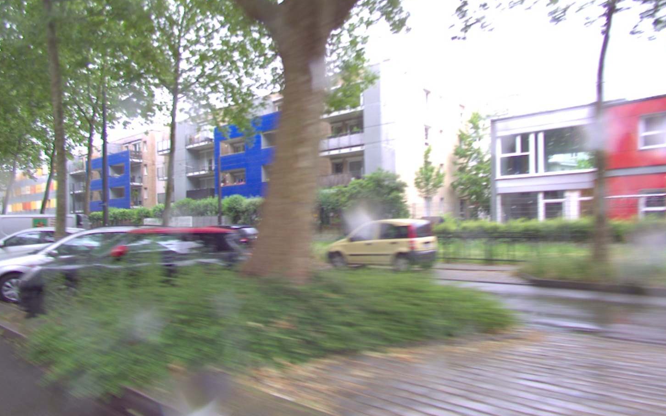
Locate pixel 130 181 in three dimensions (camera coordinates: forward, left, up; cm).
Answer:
(5498, 2424, 304)

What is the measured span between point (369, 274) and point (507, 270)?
19.2ft

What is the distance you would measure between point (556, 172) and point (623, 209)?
4699 mm

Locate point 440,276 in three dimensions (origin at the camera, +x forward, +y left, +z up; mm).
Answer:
(6476, -1527, -951)

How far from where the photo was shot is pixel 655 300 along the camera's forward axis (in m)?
9.12

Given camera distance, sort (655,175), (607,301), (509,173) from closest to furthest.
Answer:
(607,301) < (655,175) < (509,173)

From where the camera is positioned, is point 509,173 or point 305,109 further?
point 509,173

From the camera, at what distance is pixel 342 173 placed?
33.1 m

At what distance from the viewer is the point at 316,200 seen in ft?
99.0

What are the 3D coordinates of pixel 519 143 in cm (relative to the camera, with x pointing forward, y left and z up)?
(2799, -1135, 379)

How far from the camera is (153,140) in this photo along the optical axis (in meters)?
54.9

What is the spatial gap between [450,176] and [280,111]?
34.9m

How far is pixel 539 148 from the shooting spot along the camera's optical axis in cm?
2726

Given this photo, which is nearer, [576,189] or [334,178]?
[576,189]

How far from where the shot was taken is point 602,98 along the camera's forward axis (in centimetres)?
1038

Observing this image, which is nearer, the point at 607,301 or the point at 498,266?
the point at 607,301

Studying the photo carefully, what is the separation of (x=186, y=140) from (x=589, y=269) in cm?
4328

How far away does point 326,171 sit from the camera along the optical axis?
34.2 m

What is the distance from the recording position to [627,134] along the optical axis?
887 inches

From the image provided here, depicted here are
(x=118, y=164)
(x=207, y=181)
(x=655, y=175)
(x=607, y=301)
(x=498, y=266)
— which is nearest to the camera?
(x=607, y=301)

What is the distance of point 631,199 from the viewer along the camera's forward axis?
2232 centimetres

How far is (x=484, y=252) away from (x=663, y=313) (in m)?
6.90

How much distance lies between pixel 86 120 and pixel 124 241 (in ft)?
103
